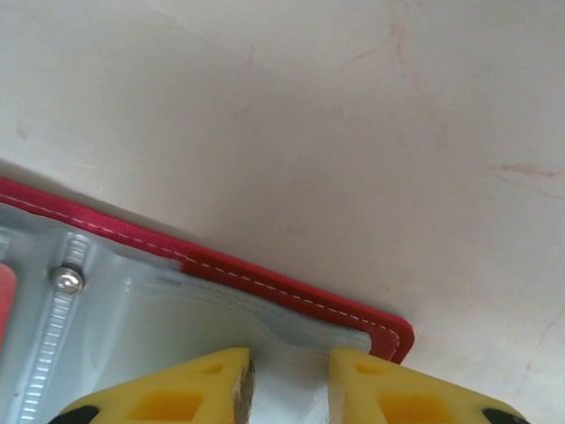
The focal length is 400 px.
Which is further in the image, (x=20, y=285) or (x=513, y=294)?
(x=513, y=294)

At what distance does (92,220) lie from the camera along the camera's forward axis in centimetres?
7.9

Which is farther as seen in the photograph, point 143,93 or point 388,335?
point 388,335

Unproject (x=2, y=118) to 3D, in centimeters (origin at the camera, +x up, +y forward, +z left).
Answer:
(1.7, 7.2, 5.1)

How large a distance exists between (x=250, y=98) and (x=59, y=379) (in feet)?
0.243

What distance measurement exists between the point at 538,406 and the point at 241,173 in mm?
110

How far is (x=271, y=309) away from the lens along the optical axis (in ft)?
0.295

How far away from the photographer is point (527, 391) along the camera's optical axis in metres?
0.111

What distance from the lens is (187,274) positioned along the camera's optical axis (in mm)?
85

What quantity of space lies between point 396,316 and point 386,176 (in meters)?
0.036

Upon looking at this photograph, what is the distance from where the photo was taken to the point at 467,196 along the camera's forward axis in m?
0.089

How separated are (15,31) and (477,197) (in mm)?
96

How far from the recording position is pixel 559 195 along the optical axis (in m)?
0.091

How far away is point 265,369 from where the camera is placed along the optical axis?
0.307 feet

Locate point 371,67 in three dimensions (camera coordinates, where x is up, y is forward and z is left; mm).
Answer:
(28, 77, -17)

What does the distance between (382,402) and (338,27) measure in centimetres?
6.9

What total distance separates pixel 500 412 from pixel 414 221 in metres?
0.041

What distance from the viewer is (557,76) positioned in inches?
3.24

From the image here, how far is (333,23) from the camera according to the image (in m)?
0.074

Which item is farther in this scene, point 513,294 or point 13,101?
point 513,294

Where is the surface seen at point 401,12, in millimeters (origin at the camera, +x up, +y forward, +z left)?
(37, 75, -22)
